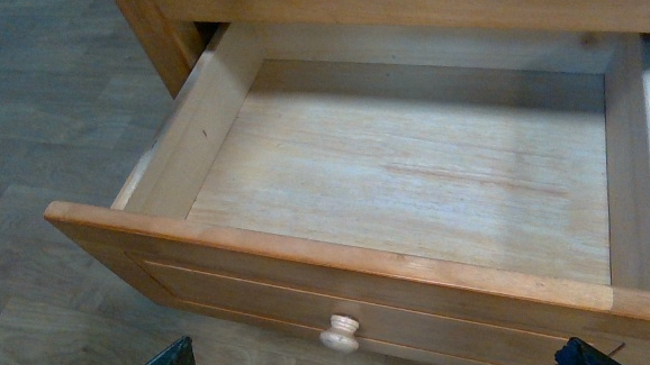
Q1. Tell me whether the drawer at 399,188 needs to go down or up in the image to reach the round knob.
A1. Down

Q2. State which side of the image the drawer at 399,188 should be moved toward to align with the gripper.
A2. Left

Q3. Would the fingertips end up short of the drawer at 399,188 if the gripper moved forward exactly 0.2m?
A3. Yes

